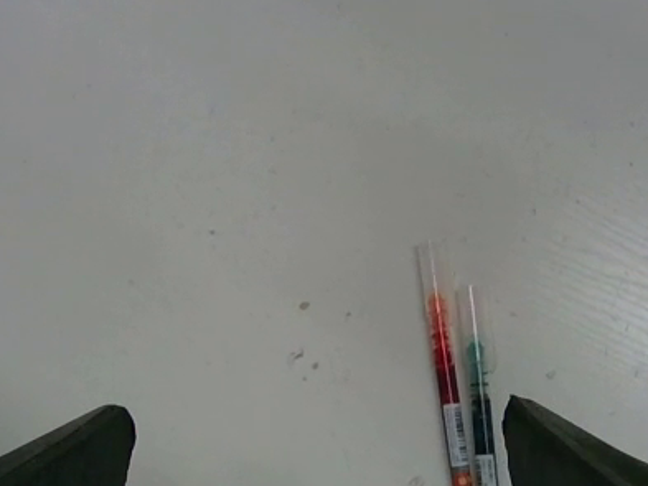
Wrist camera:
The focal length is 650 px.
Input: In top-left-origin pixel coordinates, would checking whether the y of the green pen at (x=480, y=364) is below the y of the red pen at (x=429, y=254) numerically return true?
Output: no
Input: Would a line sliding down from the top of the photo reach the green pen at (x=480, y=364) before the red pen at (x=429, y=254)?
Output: no
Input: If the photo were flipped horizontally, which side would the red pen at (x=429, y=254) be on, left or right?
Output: left
